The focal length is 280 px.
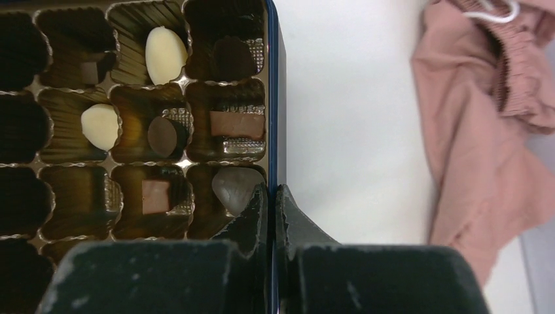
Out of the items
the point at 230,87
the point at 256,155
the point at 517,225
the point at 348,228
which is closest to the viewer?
the point at 230,87

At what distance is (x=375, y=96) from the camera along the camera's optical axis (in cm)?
31.2

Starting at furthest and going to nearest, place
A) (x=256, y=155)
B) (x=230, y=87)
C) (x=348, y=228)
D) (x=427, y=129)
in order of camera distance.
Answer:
1. (x=427, y=129)
2. (x=348, y=228)
3. (x=256, y=155)
4. (x=230, y=87)

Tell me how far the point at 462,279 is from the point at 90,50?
22.3 cm

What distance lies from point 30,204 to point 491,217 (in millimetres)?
459

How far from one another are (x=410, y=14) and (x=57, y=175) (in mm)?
376

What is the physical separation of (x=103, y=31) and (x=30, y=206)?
114 mm

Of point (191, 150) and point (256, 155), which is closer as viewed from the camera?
point (191, 150)

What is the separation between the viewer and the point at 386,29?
1.036 feet

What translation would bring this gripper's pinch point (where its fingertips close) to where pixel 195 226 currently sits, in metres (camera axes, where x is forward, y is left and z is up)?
(0.021, 0.047, -0.025)

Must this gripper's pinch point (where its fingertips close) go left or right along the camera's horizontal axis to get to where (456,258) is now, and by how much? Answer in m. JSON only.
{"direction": "right", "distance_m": 0.023}

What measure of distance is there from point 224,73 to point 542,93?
0.366 meters

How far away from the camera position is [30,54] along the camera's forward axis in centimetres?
17.0

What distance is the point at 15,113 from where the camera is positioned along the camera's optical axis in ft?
0.553

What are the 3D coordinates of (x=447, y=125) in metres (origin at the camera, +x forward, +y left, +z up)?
(0.325, -0.199, 0.038)

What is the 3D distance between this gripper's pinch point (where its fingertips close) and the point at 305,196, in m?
0.141

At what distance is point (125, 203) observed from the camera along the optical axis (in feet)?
0.587

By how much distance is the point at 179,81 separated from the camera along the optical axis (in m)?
0.155

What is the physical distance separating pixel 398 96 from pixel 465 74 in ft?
0.262

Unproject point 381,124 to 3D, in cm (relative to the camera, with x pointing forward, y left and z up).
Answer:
(31.6, -11.8, 3.7)

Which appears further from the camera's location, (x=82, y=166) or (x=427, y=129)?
(x=427, y=129)

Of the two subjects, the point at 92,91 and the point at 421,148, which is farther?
the point at 421,148

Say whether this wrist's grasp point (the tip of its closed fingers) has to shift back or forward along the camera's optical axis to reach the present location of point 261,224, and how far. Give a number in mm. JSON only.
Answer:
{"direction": "back", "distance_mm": 58}

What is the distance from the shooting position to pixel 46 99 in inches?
6.60

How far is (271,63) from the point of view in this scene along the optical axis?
0.130 metres

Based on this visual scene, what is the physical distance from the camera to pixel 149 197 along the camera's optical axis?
0.616ft

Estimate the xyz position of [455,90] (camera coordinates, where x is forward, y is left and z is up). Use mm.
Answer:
(321, -205, 77)
